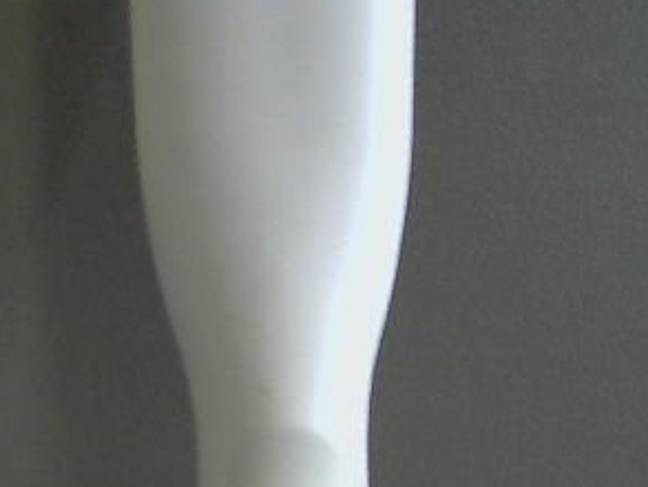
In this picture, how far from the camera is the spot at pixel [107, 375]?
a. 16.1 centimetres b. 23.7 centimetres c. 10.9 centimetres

b

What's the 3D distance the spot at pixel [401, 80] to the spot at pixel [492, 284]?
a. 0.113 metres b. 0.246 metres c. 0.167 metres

a

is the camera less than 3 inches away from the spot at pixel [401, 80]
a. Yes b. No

b

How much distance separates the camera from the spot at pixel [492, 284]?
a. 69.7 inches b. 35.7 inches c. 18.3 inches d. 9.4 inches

d

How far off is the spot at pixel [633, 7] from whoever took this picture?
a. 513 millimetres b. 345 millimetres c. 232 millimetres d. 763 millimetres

c

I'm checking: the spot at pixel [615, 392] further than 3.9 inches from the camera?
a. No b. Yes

b

